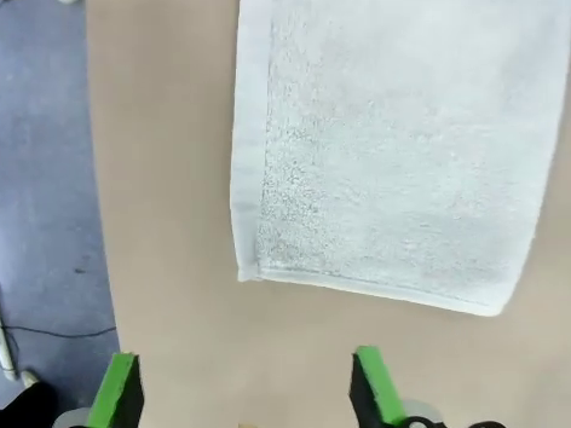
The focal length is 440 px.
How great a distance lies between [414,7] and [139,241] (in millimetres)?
212

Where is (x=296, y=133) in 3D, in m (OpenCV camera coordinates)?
(0.006, -0.043, 0.231)

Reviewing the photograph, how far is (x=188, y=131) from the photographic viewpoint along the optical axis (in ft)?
0.793

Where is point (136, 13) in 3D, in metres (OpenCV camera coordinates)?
(-0.082, -0.115, 0.222)

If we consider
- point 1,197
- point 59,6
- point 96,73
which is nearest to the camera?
point 96,73

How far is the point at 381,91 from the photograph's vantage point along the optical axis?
0.218 meters

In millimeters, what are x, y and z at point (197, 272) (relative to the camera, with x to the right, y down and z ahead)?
(-55, 37, 270)

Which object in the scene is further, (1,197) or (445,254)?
(1,197)

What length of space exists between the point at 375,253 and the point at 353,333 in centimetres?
5.6

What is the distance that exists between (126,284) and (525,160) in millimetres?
260

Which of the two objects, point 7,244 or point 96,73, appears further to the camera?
point 7,244

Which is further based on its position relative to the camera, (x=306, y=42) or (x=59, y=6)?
(x=59, y=6)

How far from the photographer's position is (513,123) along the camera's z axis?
0.210 m

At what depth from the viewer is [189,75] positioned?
23.0 centimetres

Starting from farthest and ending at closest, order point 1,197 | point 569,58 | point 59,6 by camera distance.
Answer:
1. point 1,197
2. point 59,6
3. point 569,58

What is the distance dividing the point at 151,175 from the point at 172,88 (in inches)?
2.13

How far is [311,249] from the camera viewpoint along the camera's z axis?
0.829ft

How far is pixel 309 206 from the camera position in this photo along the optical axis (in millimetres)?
244

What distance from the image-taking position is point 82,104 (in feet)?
3.868

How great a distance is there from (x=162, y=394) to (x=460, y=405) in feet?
0.734

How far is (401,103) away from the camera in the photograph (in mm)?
218

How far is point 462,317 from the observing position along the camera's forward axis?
252mm

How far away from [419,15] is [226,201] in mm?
148
